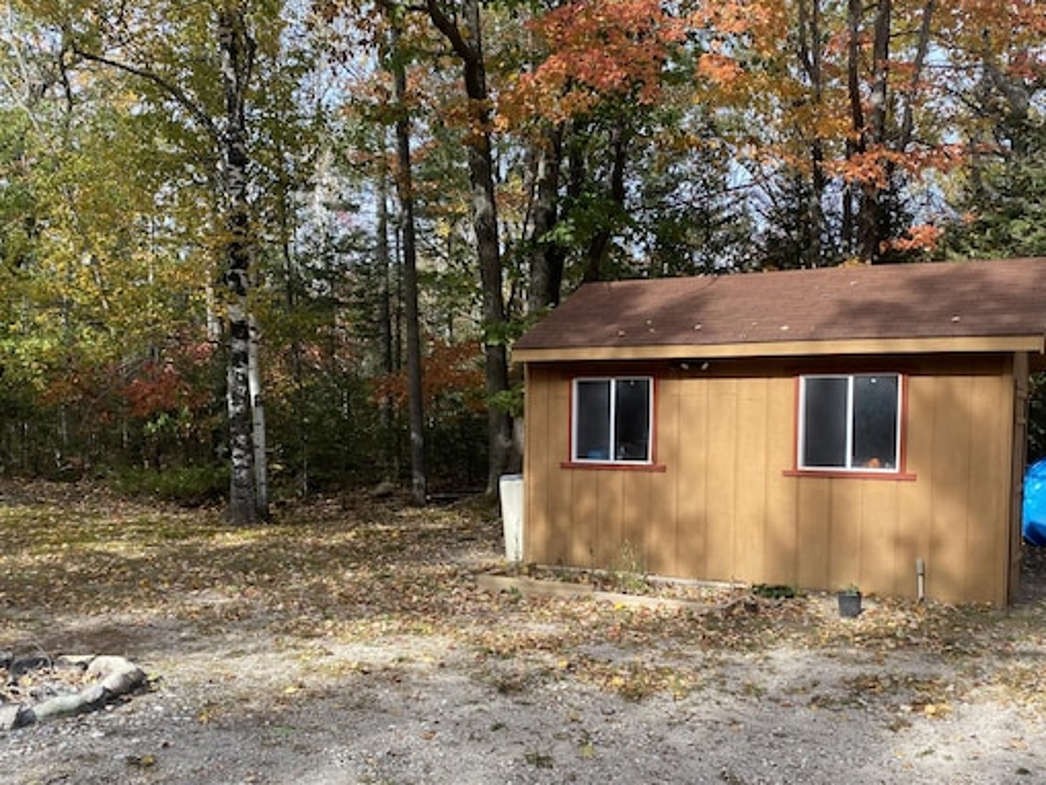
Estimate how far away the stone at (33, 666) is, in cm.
554.7
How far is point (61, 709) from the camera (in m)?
4.816
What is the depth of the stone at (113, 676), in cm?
532.8
